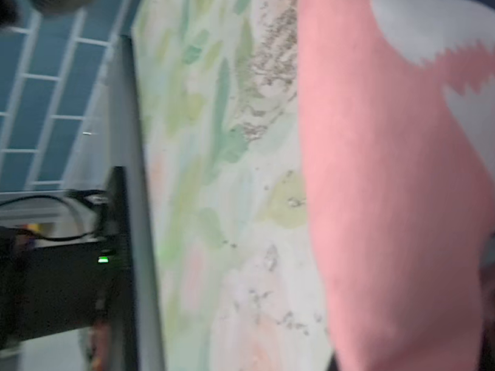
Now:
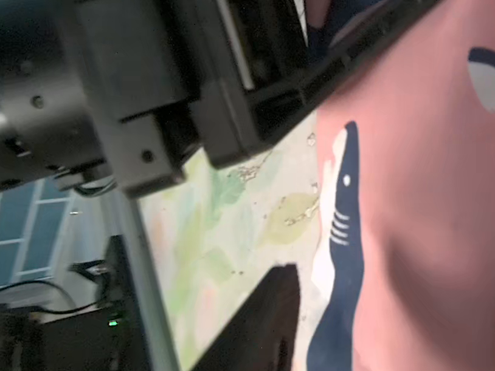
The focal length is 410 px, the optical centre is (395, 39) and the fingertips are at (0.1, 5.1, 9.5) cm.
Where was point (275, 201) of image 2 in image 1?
[279, 173]
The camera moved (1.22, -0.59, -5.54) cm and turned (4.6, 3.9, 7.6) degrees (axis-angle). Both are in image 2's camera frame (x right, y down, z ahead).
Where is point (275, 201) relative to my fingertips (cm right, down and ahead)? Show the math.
In image 1: (279, 173)
Lens distortion: small, but non-square pixels can throw off triangulation
Estimated depth ≈ 25.1 cm
Right of the camera ≈ -7.4 cm
Down from the camera ≈ 9.3 cm
Offset = (right, down, depth) - fingertips = (-7.4, 9.3, 25.1) - (0.1, 5.1, 9.5) = (-7.5, 4.2, 15.6) cm
Is that point where the fingertips would close? no
